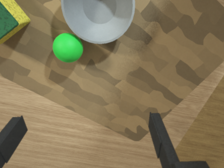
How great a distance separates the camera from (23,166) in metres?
0.395

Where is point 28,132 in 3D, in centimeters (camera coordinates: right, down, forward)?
(-17.9, 10.3, 34.0)

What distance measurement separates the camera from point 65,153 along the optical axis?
0.375m

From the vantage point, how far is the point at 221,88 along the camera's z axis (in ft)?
3.610

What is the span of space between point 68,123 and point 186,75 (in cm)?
25.1

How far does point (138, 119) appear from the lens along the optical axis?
0.326m

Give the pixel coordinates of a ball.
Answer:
(68, 47)

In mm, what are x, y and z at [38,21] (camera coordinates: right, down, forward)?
(-109, -94, 232)

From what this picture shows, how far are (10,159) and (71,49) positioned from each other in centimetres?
34.0

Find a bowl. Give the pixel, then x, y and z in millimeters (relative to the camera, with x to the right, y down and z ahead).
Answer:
(98, 11), at (-19, -105, 222)

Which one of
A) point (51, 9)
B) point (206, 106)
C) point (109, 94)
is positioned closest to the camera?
point (51, 9)

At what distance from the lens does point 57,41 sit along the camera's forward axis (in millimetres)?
212

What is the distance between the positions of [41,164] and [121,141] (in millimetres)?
210

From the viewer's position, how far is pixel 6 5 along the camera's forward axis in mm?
195

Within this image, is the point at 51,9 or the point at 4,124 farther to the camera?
the point at 4,124

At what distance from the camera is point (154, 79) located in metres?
0.281

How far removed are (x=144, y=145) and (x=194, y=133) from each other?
1.161 metres

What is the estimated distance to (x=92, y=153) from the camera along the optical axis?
376mm

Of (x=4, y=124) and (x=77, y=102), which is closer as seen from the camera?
(x=77, y=102)
